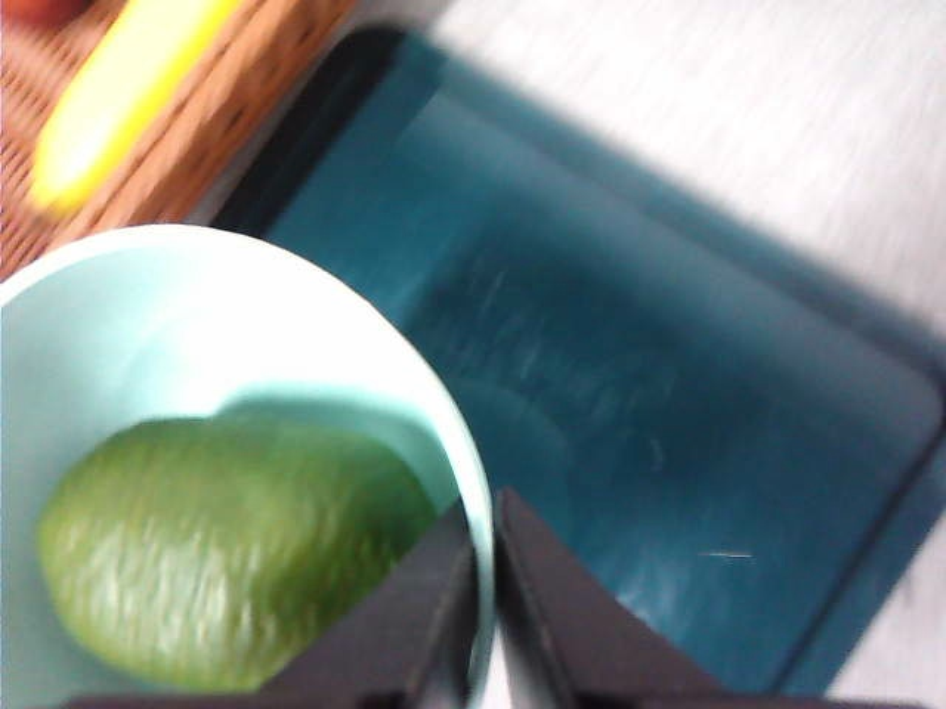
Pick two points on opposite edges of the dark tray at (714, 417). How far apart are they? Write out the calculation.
Real size ≈ 26.8 cm
Edge pixels: (278, 131), (906, 565)
Size in pixels = √((906 − 278)² + (565 − 131)²) = 763 px
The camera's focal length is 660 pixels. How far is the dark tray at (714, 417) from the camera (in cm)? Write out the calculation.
Distance = focal length × real size / size in pixels = 660 × 26.8 / 763 = 23.2 cm
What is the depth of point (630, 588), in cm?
22.0
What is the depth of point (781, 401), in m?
0.220
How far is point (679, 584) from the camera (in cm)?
21.7
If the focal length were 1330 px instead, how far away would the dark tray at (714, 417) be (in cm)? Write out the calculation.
Distance = focal length × real size / size in pixels = 1330 × 26.8 / 763 = 46.7 cm
